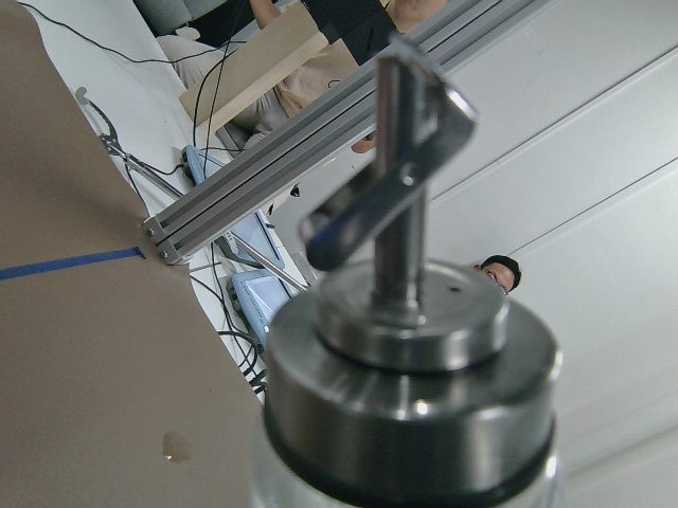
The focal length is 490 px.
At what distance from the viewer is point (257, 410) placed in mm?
619

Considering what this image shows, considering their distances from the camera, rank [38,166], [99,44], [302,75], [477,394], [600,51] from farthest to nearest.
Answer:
1. [600,51]
2. [302,75]
3. [99,44]
4. [38,166]
5. [477,394]

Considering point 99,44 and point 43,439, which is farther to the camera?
point 99,44

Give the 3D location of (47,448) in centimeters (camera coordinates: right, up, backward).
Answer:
(-21.6, -14.5, -36.0)

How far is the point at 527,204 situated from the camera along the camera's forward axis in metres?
2.32

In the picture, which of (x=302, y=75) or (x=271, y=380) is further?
(x=302, y=75)

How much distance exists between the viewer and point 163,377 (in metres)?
0.51

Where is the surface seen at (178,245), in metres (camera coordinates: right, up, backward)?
(-0.198, 0.009, -0.601)

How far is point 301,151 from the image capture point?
556 mm

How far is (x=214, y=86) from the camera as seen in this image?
1230 millimetres

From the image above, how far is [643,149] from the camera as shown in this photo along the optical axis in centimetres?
219.1

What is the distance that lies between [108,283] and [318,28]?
0.89m

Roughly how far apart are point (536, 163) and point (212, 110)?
5.340 feet

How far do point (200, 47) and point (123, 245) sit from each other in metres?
1.07

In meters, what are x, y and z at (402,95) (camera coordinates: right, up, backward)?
(0.019, 0.047, -0.147)

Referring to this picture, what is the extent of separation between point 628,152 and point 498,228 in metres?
0.65

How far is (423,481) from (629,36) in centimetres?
256.5

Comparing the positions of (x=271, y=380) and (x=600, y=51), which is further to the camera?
(x=600, y=51)

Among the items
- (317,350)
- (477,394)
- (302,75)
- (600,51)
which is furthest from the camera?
(600,51)

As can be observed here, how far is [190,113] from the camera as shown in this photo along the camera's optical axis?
1247 millimetres

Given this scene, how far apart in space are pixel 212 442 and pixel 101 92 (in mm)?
722

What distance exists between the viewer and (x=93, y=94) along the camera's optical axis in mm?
896

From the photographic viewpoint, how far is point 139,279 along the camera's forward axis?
556 mm
